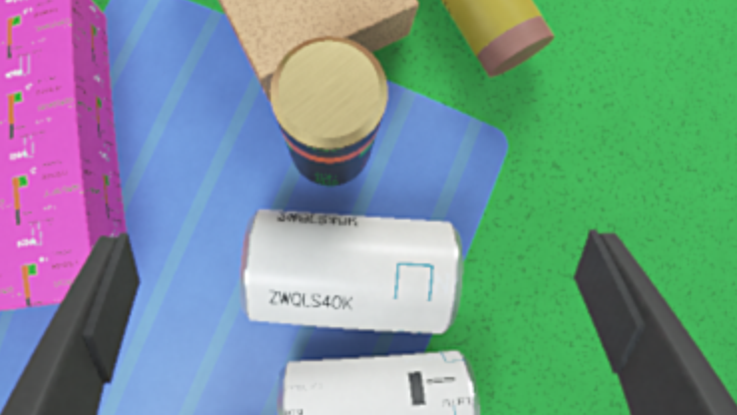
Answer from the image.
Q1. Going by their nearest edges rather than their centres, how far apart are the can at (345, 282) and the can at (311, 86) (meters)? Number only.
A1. 0.021

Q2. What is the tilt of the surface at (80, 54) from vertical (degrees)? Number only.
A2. 2

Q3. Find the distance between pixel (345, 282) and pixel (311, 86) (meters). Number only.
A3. 0.112

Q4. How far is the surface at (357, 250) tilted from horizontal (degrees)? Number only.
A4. 22

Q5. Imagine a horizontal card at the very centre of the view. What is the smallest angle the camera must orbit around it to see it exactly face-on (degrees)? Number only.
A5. 7

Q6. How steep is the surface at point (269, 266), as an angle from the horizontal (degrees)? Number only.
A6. 0

